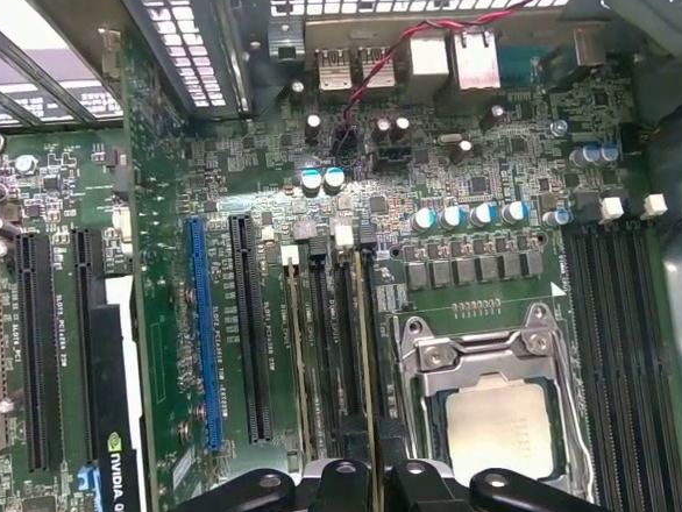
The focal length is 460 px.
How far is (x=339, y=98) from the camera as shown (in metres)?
0.191

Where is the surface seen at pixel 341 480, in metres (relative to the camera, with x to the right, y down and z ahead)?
(0.000, 0.050, 0.101)

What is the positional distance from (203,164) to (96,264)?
0.191 feet

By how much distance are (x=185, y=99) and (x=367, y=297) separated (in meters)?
0.103

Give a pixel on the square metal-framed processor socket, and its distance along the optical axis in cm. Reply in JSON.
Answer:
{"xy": [495, 405], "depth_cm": 18.8}

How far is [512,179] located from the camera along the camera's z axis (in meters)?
0.205

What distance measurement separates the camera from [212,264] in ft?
0.618

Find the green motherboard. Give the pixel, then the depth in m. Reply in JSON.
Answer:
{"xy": [460, 172], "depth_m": 0.203}

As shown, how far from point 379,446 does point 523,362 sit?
89 mm

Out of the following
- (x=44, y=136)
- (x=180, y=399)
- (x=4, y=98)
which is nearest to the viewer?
(x=180, y=399)

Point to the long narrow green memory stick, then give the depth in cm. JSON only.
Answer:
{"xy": [362, 370], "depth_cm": 18.5}

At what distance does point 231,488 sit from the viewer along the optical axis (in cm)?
9.5

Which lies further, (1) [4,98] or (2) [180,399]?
(1) [4,98]

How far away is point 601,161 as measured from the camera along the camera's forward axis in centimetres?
20.5

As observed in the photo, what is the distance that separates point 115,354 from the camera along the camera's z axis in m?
0.117

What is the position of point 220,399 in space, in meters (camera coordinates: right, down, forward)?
(-0.048, 0.058, 0.184)

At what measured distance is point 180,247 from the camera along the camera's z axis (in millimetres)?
160

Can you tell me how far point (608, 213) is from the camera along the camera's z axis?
7.43 inches

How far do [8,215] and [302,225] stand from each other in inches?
4.56

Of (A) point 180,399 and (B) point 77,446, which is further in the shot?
(B) point 77,446
